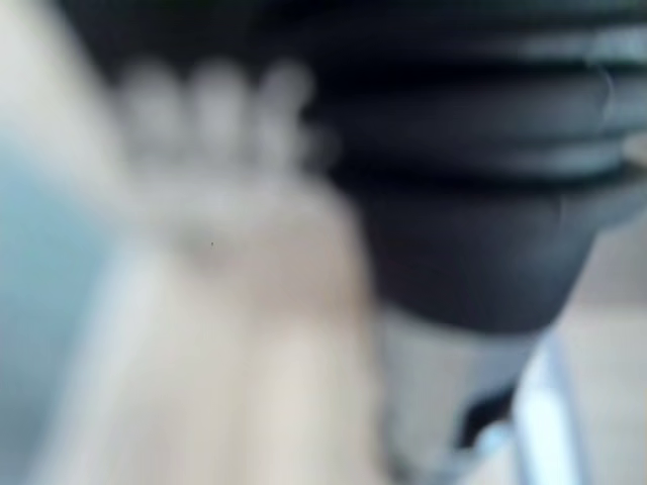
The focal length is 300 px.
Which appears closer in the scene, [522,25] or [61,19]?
[522,25]

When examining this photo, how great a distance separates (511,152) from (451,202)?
0.058 ft

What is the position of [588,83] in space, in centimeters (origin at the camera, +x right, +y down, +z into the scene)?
(6.1, -4.0, 7.3)

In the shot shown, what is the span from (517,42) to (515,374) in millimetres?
121

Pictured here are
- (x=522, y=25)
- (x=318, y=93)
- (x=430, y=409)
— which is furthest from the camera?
(x=430, y=409)

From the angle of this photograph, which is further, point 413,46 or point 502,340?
point 502,340

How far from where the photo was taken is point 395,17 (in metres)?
0.07

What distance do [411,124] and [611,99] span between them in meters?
0.05

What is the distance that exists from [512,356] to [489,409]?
0.05 m

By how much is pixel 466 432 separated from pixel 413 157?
0.15 meters

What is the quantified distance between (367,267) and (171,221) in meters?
0.12

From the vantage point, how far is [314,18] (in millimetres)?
81

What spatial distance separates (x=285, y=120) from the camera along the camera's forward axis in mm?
115

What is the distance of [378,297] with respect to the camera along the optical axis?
12.4 cm

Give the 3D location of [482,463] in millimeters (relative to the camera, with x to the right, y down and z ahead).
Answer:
(94, 131, 190)

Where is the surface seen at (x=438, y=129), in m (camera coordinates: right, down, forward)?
(0.027, -0.032, 0.079)

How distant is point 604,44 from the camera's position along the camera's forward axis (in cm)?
7.1

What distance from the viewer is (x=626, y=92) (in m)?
0.08

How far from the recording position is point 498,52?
2.79 inches

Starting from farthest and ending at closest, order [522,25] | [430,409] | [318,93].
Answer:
[430,409] → [318,93] → [522,25]

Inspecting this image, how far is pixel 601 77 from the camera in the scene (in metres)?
0.07

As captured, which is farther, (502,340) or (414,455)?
(414,455)

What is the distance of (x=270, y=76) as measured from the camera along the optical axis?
106 mm
